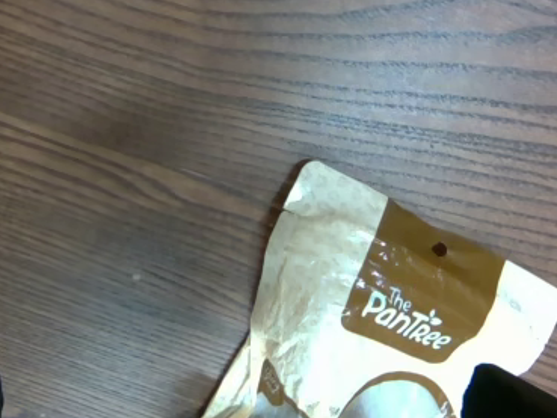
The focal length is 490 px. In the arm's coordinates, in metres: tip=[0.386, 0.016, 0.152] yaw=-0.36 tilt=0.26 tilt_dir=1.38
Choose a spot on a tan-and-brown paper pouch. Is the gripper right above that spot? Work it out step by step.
Tan-and-brown paper pouch: pixel (403, 316)
Going straight down, the gripper lands at: (237, 218)
Offset right in the picture ~ 0.079 m
Offset up in the picture ~ -0.039 m
Picture right, in the arm's axes = (cos(yaw), sin(yaw)) = (cos(-0.36), sin(-0.36)) = (0.936, -0.352)
Picture up, in the arm's axes = (-sin(yaw), cos(yaw)) = (0.352, 0.936)
Move = offset right * picture right + offset up * picture up = 0.079 * (0.936, -0.352) + (-0.039) * (0.352, 0.936) = (0.060, -0.064) m
Goal = tip + move = (0.386, 0.016) + (0.060, -0.064) = (0.446, -0.048) m
Distance to move = sqrt(0.060**2 + (-0.064)**2) = 0.088 m
Lined up (within 0.02 m)? 0.088 >= 0.02, so no
